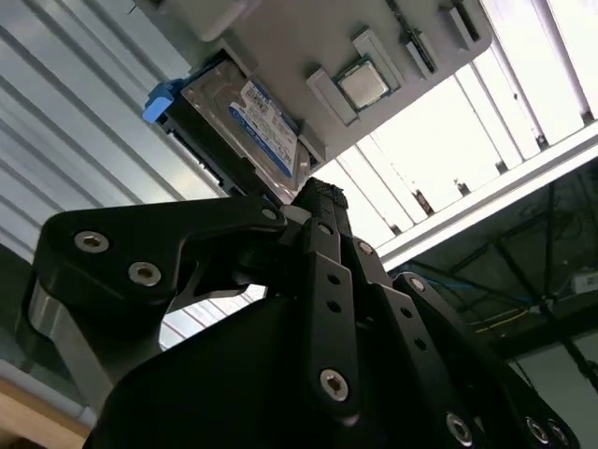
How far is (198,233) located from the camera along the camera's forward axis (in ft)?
0.311

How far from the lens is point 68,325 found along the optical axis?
7.2 centimetres

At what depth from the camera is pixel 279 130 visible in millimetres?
281

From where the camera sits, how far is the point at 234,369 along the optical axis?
7.0cm

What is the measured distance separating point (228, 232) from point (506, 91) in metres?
0.321

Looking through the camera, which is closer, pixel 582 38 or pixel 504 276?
pixel 582 38

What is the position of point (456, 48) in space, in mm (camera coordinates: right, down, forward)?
(129, -141, 298)

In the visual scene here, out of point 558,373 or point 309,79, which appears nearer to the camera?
point 309,79

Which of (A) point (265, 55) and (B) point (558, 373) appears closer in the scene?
(A) point (265, 55)

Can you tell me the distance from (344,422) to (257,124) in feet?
0.697

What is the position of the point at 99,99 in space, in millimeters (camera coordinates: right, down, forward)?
(-184, -113, 341)

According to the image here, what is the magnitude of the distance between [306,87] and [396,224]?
0.566 feet

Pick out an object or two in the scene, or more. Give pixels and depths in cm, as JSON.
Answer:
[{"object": "disk", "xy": [252, 126], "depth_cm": 23.7}]

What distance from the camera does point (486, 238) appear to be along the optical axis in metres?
1.329

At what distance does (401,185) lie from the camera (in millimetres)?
374

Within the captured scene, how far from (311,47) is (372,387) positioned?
0.937ft

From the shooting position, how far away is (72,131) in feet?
1.173

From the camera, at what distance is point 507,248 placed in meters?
1.338
